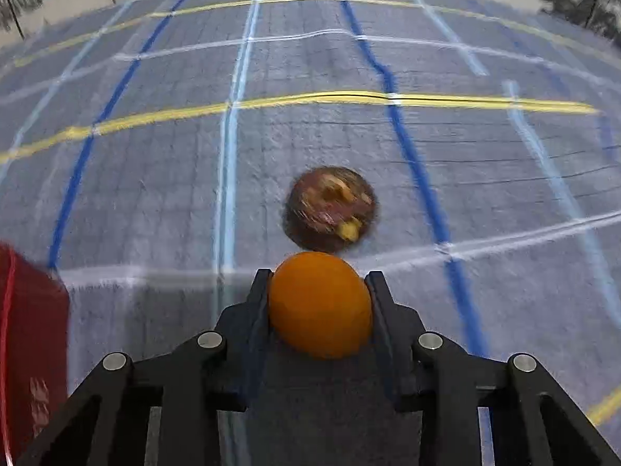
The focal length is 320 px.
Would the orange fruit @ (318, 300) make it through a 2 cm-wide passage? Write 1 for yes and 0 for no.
0
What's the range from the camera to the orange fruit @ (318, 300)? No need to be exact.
Seen from the camera, the orange fruit @ (318, 300) lies at a depth of 9 cm.
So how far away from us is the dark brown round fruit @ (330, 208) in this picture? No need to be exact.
As far as I can tell, the dark brown round fruit @ (330, 208) is 13 cm from the camera.
